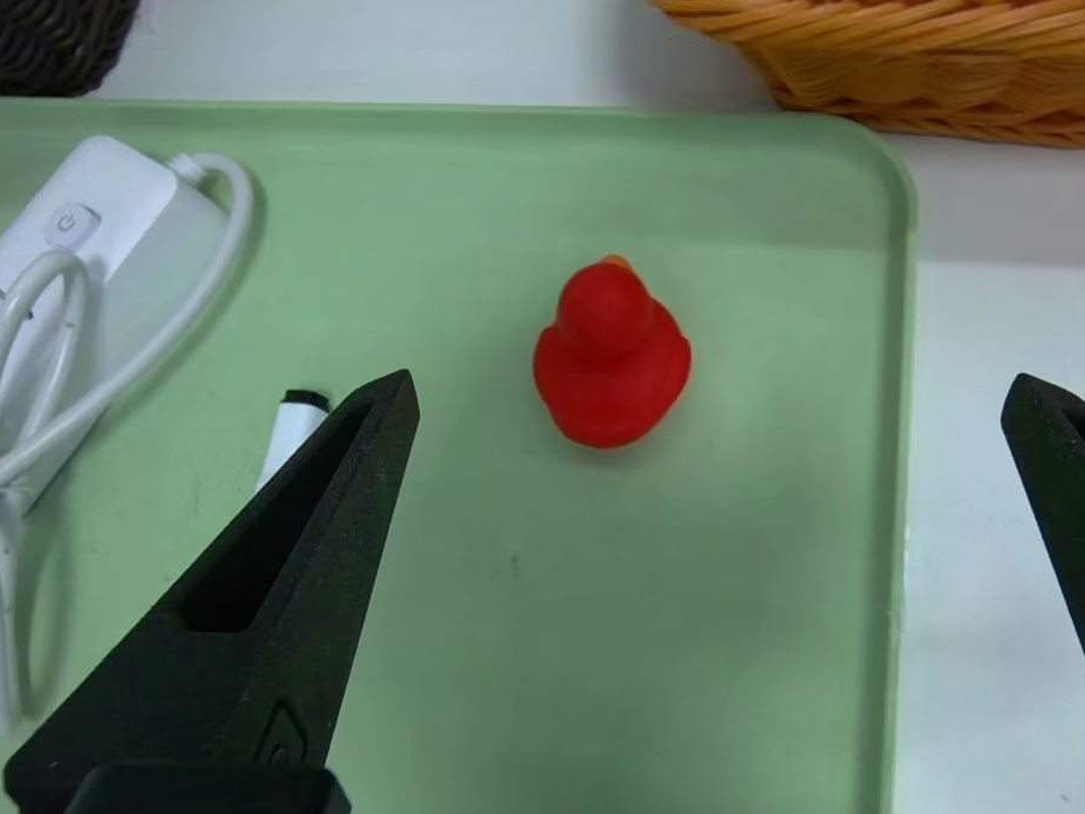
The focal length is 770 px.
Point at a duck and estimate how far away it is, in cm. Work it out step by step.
Position in the image: (610, 356)
Opposite edges: (558, 305), (659, 422)
Span in pixels = sqrt((659 - 558)^2 + (422 - 305)^2) = 155 px
Real span: about 4.3 cm
Distance from the camera = focal length * real span / span in pixels = 770 * 4.3 / 155 = 21.4 cm
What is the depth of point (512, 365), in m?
0.25
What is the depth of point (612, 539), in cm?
23.0
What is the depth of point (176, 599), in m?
0.08
